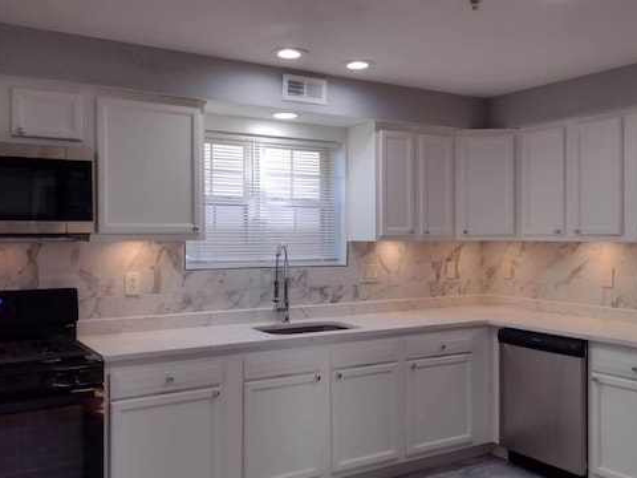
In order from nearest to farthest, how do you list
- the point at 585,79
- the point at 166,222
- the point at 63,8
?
the point at 63,8, the point at 166,222, the point at 585,79

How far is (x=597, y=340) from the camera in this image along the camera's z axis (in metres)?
3.35

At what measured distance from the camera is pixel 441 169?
4.19 m

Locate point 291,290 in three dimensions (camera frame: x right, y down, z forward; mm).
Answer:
(-166, 312, 3958)

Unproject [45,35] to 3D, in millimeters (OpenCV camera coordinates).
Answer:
(-1235, -922, 2929)

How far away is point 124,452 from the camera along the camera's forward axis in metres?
2.79

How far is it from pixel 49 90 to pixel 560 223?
291cm

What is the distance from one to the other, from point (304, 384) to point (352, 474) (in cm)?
62

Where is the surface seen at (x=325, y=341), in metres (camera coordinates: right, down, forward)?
(0.04, 0.53, 3.35)

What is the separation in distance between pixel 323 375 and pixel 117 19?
6.40 ft

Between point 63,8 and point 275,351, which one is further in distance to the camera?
point 275,351

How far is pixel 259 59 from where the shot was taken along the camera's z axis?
339 cm

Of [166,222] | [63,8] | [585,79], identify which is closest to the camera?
[63,8]

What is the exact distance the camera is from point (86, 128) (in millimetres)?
2985

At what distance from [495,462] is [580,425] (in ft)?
2.21

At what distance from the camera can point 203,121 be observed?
11.1 feet

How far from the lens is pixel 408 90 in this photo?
4075 mm

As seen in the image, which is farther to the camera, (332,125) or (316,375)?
(332,125)

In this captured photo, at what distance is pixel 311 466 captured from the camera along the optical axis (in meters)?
3.31

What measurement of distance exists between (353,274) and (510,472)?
1487mm

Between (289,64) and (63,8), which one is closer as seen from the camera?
(63,8)

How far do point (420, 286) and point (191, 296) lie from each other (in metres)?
1.64

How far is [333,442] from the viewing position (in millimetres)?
3386
